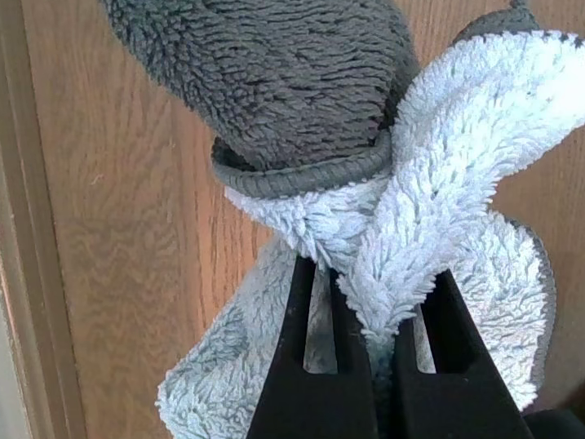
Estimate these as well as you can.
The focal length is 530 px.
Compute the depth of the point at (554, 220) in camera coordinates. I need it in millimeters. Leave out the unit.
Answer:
479
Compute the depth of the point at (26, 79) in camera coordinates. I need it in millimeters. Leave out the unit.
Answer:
441
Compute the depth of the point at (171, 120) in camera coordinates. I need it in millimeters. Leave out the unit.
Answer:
462
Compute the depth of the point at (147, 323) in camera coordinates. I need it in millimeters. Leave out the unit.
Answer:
540
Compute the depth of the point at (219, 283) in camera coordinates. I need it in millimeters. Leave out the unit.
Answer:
521
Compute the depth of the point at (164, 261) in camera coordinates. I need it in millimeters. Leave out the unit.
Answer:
513
